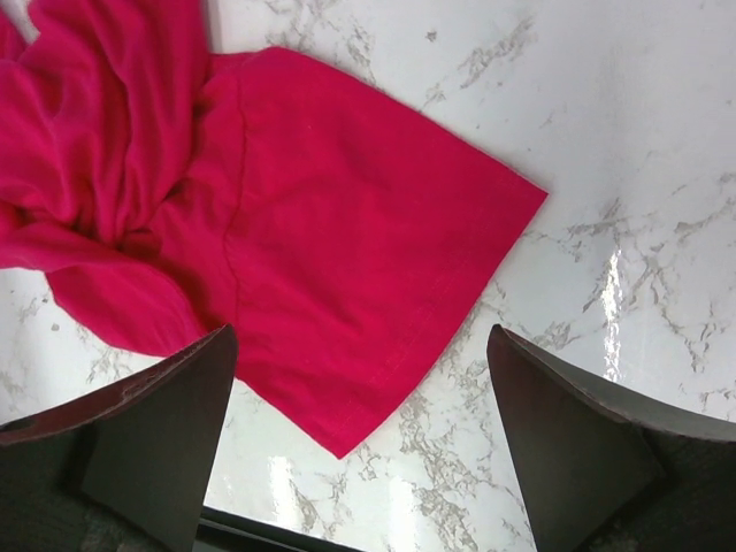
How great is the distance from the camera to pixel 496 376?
5.63 inches

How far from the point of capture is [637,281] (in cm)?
20.3

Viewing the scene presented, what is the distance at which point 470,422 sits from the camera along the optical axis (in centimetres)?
24.9

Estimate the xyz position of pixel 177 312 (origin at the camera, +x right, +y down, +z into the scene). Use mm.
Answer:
(-126, 23, 300)

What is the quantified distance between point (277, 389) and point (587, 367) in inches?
7.13

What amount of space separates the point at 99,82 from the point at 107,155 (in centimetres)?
4.0

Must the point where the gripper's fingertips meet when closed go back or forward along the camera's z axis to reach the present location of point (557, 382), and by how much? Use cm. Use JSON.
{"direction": "back", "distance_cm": 5.2}

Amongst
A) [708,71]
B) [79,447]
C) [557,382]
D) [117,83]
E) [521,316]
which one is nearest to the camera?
[79,447]

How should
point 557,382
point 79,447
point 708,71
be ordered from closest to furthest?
point 79,447, point 557,382, point 708,71

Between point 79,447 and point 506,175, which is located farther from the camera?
point 506,175

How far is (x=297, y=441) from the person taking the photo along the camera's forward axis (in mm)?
302

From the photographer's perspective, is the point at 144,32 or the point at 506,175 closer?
the point at 506,175

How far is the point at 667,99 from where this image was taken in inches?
7.28

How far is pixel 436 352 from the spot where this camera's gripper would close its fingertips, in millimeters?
106

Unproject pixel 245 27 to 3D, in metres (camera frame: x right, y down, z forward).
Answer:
(-0.069, -0.143, 0.255)

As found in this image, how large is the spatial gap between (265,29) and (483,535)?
1.037ft

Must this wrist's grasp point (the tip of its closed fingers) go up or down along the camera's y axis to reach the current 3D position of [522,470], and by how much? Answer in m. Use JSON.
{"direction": "down", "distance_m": 0.031}

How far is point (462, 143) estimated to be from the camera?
0.22 metres

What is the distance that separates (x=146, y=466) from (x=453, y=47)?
21.1cm

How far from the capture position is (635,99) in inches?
7.45

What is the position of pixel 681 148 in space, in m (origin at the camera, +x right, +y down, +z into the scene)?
(0.132, -0.054, 0.186)

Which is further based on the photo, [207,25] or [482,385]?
[207,25]

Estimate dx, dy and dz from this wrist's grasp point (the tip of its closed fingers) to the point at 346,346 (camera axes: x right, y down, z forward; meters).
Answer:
(-0.009, 0.020, 0.118)

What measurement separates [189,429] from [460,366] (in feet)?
0.54

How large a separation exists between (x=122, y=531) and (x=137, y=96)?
23.5cm

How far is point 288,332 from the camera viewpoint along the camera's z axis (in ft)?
0.92

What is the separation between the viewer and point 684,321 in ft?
0.65
